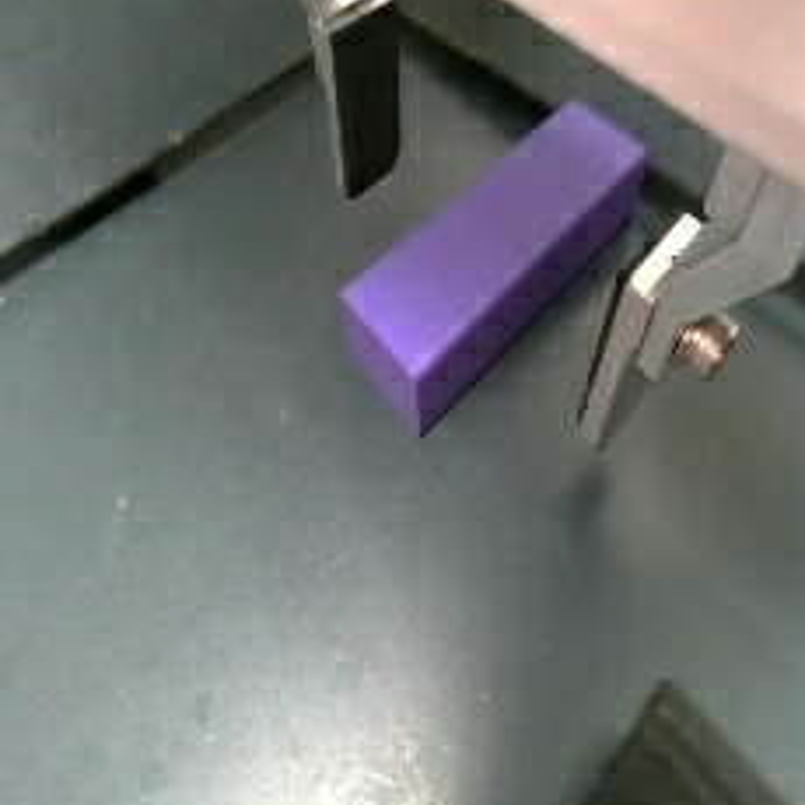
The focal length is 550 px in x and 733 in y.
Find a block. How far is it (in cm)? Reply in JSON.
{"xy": [435, 309], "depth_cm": 14.5}
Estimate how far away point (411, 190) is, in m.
0.200
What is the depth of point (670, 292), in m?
0.104
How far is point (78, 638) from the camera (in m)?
0.128
